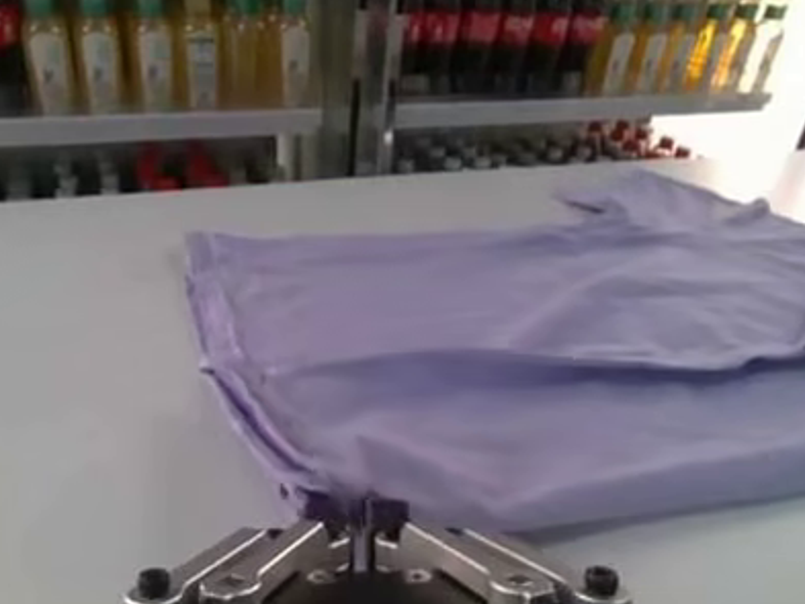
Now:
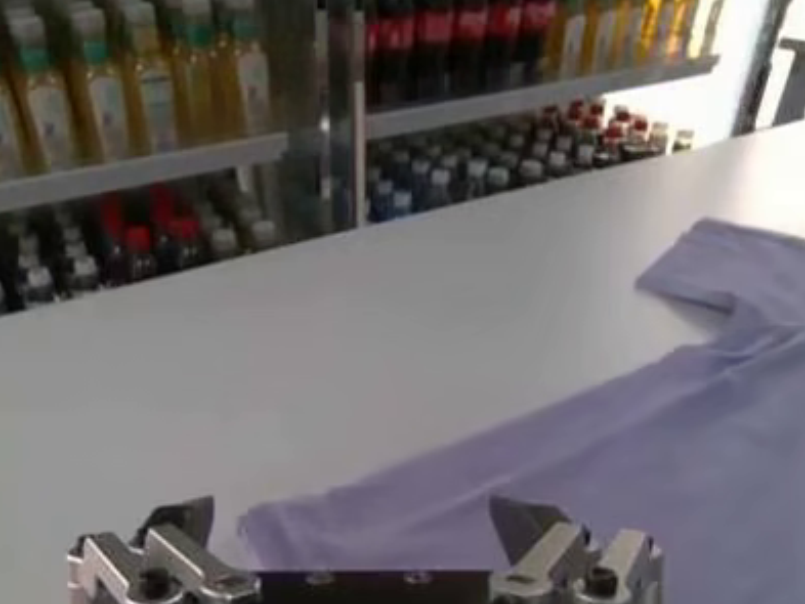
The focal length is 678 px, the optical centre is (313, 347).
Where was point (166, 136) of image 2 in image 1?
[207, 96]
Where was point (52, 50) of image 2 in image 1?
[111, 1]
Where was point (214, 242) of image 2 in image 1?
hidden
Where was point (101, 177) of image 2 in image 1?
[141, 125]
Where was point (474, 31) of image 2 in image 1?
[518, 36]
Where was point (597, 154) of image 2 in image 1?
hidden
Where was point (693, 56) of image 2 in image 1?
[744, 91]
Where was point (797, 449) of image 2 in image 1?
[685, 389]
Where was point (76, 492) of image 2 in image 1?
[27, 328]
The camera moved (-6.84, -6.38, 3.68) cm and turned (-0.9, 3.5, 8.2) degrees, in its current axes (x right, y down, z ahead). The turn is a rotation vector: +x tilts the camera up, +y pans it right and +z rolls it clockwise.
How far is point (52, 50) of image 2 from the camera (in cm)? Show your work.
In image 1: (111, 1)
Lens distortion: small
Corrected for the turn = (111, 1) rotated by (0.9, -3.5, -8.2) degrees = (13, 16)
Parallax in x = 13 - 52 = -39 px
Pixels from centre = 13 - 313 = -300 px
Depth = (focal length × move right - pixels from centre × move ahead) / parallax = (678 × (-6.84) - (-300) × 3.68) / (-39) = (-4637.52 - (-1104)) / (-39) = -3533.52 / (-39) = 90.6 cm
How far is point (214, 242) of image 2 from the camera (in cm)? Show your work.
In image 1: hidden, so can't triangulate
Depth ≈ 109.3 cm
